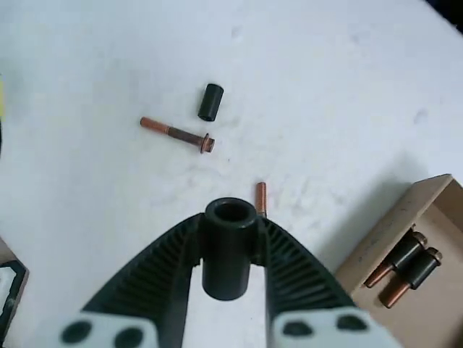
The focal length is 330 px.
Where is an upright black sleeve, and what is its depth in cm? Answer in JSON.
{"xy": [228, 257], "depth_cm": 12.2}
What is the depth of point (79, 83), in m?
0.33
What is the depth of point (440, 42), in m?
0.38
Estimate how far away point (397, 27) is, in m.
0.38
